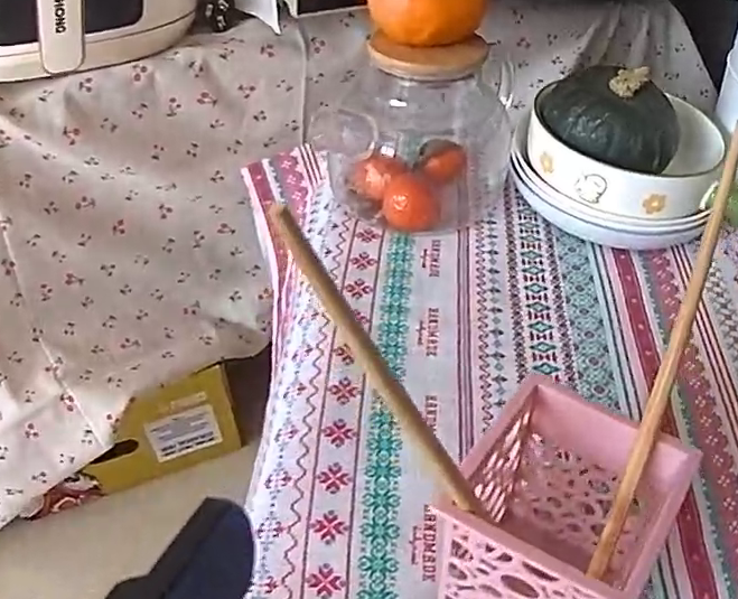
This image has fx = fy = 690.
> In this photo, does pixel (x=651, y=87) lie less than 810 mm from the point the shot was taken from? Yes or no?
Yes.
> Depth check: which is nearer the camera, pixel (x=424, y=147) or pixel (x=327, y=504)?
Pixel (x=327, y=504).
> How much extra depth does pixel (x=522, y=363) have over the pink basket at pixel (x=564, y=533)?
About 90 mm.
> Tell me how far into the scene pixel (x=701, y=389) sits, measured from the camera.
About 379 mm.
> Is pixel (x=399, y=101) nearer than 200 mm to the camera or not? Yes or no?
No.
